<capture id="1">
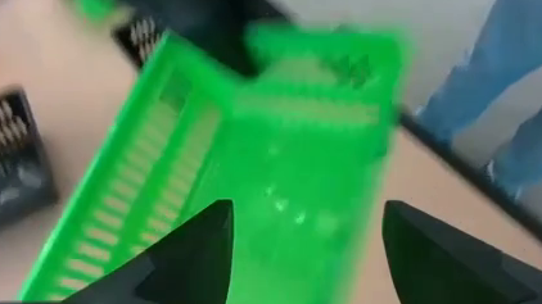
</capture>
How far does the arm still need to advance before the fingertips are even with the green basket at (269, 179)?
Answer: 0.09 metres
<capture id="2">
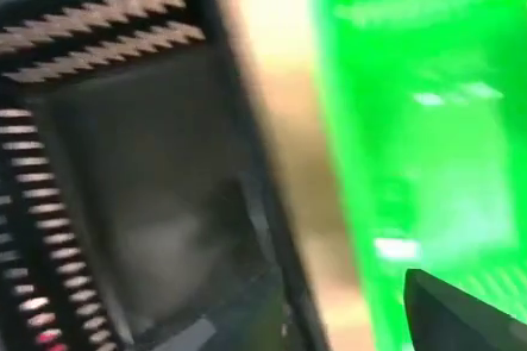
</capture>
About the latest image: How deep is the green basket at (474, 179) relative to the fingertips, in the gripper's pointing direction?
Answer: 0.13 metres
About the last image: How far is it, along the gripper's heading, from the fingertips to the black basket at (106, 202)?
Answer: 0.16 metres
